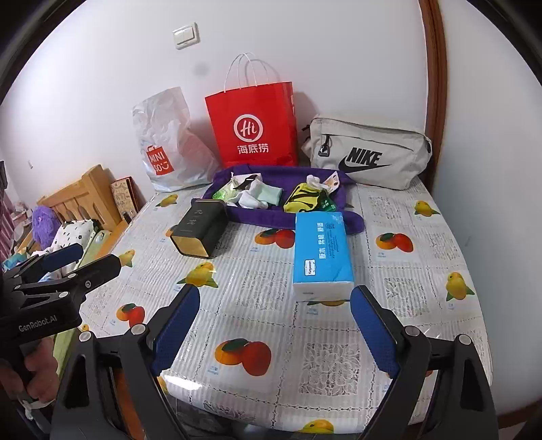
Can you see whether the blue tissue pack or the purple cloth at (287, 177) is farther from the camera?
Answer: purple cloth
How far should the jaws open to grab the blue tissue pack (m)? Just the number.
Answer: 0.084
